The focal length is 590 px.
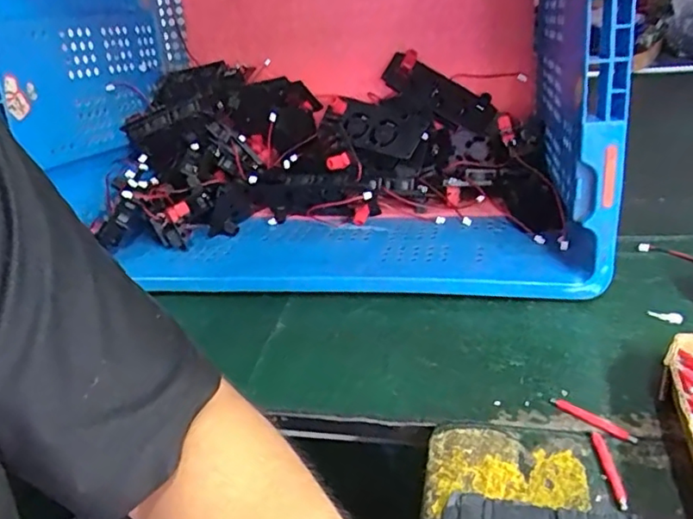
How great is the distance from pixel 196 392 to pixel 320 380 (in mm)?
185

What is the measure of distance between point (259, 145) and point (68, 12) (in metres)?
0.270

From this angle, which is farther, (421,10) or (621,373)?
(421,10)

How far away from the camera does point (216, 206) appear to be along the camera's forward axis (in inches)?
27.39

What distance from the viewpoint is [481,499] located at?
0.348 metres

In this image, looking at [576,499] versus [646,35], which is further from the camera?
[646,35]

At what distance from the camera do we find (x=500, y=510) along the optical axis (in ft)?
1.118

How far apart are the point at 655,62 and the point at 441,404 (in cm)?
103.9

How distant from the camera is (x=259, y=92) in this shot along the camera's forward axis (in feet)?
2.432

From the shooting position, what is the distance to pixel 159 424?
0.278 m

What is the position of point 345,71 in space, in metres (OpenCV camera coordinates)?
(-0.002, -0.246, 0.773)

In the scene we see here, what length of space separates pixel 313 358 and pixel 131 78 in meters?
0.476

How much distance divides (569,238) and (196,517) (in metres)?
0.443

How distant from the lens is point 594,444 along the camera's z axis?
379mm

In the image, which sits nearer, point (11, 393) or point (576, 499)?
point (11, 393)

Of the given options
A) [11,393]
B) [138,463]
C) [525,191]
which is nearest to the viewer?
[11,393]

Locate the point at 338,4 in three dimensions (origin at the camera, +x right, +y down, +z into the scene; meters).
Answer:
(-0.010, -0.328, 0.757)

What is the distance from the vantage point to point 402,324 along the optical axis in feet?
1.715

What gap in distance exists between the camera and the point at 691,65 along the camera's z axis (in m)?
1.189

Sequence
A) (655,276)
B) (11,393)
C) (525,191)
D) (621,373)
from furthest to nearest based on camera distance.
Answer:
(525,191), (655,276), (621,373), (11,393)

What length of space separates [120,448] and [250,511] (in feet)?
0.211

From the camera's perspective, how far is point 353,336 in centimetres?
51.9

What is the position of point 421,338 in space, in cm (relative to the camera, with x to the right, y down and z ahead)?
(6.3, 6.7, 50.3)
